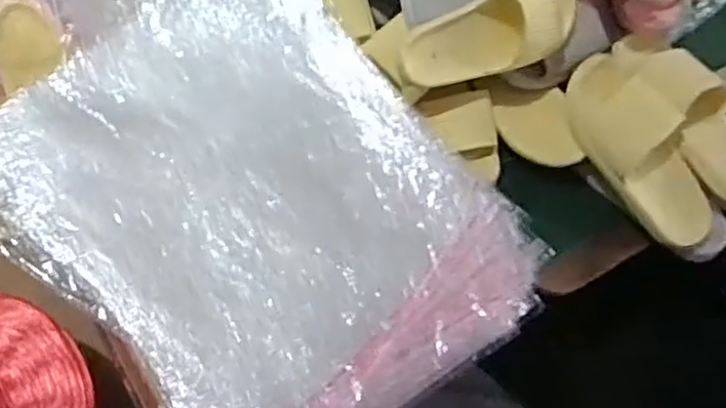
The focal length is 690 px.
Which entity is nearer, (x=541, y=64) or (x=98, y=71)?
(x=98, y=71)

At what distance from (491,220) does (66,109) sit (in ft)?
1.30

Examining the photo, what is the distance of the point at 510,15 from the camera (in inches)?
35.59

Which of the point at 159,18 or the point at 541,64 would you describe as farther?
the point at 541,64

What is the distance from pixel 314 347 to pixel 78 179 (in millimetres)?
248

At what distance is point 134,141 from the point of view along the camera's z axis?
60.1cm

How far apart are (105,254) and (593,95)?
708 millimetres

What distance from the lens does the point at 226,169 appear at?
0.61 m

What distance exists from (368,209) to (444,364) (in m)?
0.15

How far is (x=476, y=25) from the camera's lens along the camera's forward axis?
909 millimetres

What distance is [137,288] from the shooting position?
0.54 m

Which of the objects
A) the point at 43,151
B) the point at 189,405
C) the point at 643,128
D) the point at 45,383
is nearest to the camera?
the point at 189,405

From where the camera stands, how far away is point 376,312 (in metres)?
0.57

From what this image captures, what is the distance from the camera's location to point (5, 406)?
62.6 centimetres

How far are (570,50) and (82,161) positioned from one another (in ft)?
2.28

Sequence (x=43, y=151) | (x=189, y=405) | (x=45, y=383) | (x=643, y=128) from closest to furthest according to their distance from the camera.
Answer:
(x=189, y=405) < (x=43, y=151) < (x=45, y=383) < (x=643, y=128)

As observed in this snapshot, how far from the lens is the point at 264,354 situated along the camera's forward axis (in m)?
0.54

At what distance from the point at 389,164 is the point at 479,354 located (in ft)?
0.61

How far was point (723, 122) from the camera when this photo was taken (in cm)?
102.3

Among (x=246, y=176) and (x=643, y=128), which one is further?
(x=643, y=128)

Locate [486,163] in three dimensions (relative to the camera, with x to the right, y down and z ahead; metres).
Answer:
(0.168, -0.056, 1.001)

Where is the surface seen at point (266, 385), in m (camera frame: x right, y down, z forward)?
(-0.076, 0.142, 0.528)

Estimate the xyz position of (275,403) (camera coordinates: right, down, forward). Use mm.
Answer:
(-68, 154, 523)
